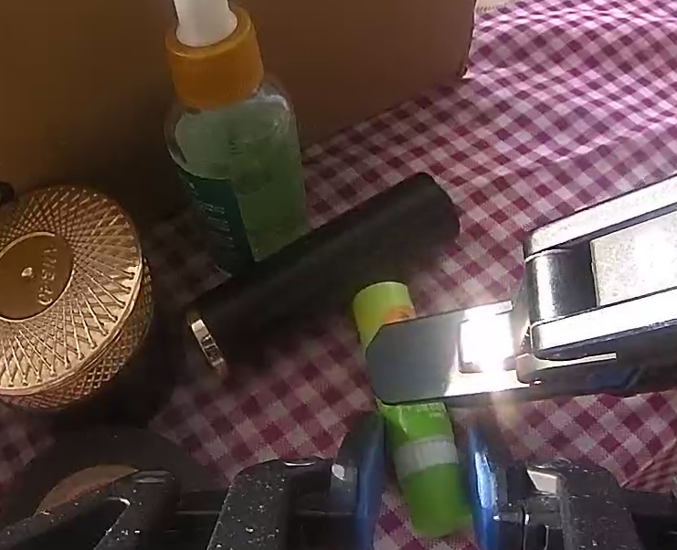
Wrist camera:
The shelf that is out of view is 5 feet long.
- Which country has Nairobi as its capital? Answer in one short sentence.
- Nairobi is the capital of Kenya.
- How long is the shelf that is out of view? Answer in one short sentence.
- The shelf is 5 feet long.
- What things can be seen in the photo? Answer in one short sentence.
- There is a bottle of green liquid, a black tube, a green tube, a round gold patterned object, a brown box and parts of a gripper.
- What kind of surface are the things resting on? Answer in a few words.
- A checked cloth
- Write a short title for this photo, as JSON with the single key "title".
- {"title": "Gripper reaching for a small green tube"}
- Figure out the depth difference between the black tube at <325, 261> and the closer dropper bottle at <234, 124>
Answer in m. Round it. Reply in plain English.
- The black tube at <325, 261> sits 0.03 m further back.
